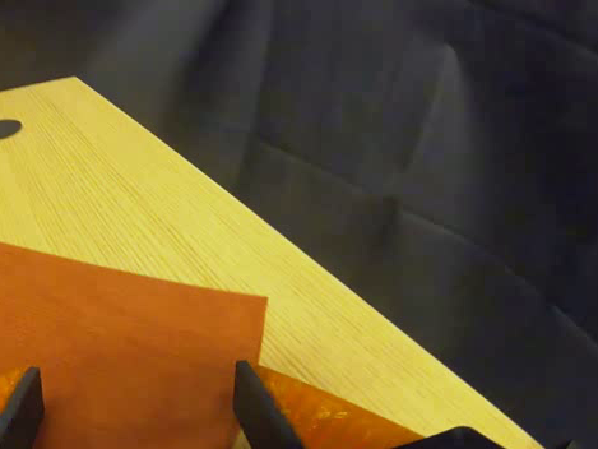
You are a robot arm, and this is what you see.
how far away is the table at 111,171 from the camera in this shot
(Unit: cm) ~29.4 cm
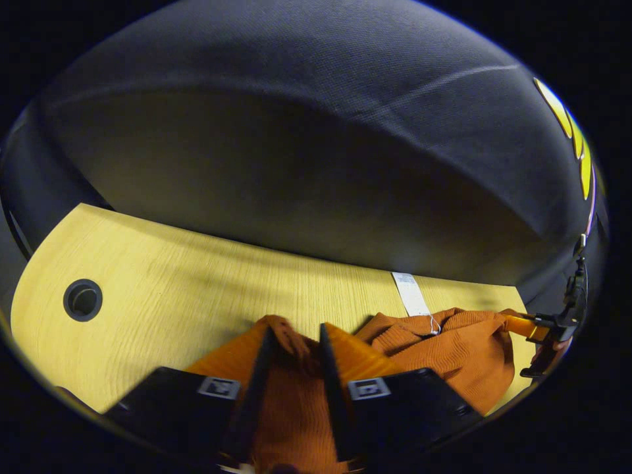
how far away is the yellow wooden desk at 160,283 from the camera in this shot
(Unit: cm) ~15.9 cm
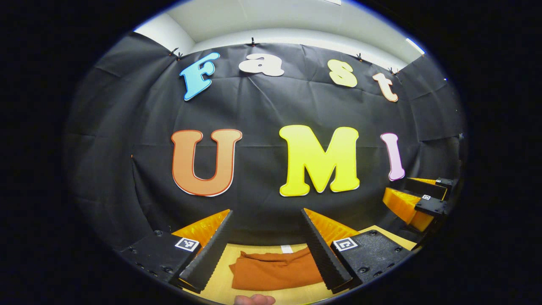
how far away is the spot at 190,67 from the camera in this shot
(Unit: cm) ~49.4 cm
